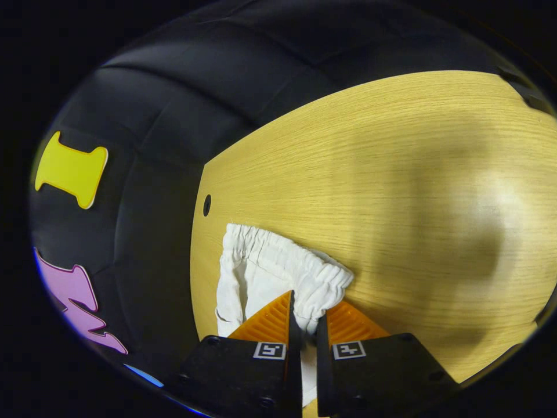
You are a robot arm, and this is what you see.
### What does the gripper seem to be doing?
It seems to be gripping or handling a white piece of clothing with a gathered waistband.

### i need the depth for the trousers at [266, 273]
0.174 m

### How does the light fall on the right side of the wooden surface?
There is a bright, glossy reflection there, with a softer shadow beside it.

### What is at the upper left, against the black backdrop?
A yellow letter I

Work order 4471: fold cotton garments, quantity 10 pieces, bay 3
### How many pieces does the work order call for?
10 pieces

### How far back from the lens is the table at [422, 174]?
0.096 m

